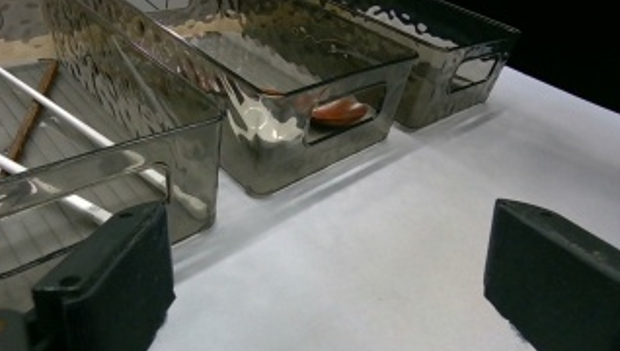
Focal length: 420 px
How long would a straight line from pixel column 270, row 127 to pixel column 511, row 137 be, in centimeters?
27.7cm.
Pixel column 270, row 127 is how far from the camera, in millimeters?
247mm.
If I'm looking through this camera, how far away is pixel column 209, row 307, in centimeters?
20.7cm.
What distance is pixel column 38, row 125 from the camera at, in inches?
11.6in.
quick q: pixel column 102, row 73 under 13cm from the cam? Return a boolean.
False
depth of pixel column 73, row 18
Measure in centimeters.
31.3cm.
